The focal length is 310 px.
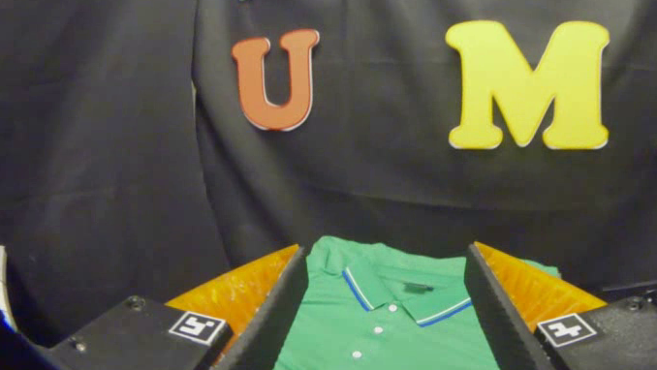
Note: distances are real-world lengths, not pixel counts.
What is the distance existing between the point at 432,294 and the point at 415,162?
0.439m

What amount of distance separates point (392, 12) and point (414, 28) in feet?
0.226

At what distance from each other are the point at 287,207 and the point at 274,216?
0.060 metres

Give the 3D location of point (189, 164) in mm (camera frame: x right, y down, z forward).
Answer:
(-441, -54, 912)

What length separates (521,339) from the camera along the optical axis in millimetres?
70

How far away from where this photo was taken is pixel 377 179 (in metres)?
0.778

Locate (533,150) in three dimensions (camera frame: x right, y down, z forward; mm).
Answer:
(429, -69, 555)

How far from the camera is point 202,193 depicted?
959mm

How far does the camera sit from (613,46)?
14.50 inches

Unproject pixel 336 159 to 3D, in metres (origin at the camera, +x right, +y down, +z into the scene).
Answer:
(0.021, -0.076, 0.809)

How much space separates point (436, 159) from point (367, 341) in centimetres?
51.4

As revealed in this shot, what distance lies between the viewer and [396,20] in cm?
57.6

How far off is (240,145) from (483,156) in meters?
0.679

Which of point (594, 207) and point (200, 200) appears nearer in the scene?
point (594, 207)

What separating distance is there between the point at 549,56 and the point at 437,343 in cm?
60.6

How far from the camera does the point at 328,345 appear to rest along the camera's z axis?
10.93 inches

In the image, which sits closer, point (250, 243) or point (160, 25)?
point (160, 25)

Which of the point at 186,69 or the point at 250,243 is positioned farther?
the point at 250,243

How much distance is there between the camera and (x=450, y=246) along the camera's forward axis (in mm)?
755

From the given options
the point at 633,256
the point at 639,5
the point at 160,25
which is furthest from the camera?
the point at 160,25

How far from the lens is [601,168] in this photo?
0.493 m

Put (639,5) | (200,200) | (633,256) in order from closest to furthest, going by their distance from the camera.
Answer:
(639,5)
(633,256)
(200,200)

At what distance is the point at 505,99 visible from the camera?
0.532m
